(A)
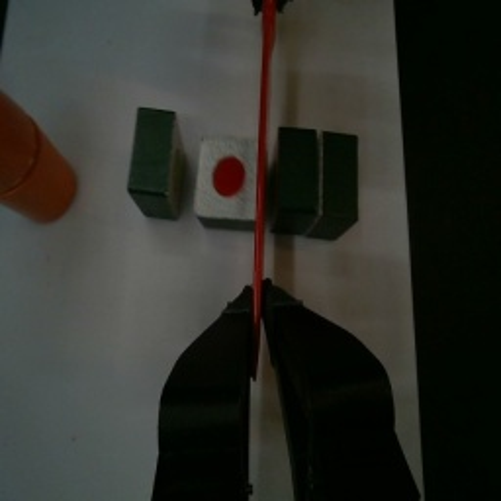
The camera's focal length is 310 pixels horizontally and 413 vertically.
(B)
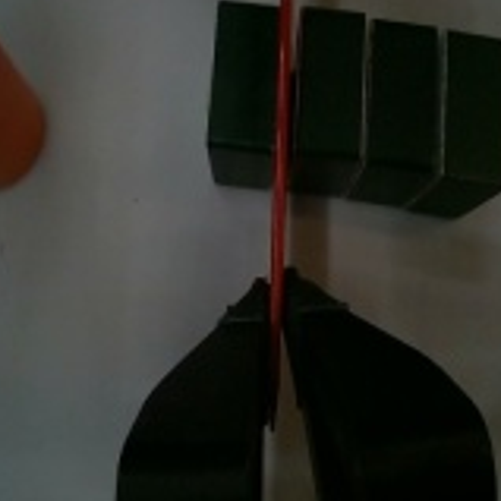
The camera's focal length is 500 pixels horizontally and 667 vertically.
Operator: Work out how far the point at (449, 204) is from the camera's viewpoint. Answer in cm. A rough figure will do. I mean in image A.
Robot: 21
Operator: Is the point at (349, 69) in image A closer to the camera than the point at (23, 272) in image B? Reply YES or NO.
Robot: NO
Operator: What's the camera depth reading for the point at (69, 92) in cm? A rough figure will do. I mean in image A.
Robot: 21
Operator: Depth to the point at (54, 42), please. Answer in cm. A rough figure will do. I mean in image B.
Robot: 20
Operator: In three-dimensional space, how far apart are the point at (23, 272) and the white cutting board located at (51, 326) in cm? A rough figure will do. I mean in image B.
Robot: 2
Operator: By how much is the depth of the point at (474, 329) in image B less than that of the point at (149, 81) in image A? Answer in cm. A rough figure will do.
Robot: 3
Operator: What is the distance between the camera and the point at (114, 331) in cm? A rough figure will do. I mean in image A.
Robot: 19
